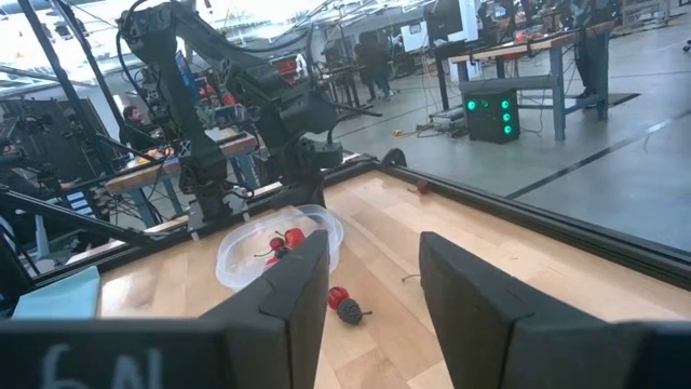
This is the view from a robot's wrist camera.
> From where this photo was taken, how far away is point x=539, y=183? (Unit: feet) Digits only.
7.5
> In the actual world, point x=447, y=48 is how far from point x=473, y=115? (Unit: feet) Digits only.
2.3
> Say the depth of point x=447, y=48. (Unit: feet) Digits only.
11.0
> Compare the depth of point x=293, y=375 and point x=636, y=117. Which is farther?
point x=636, y=117
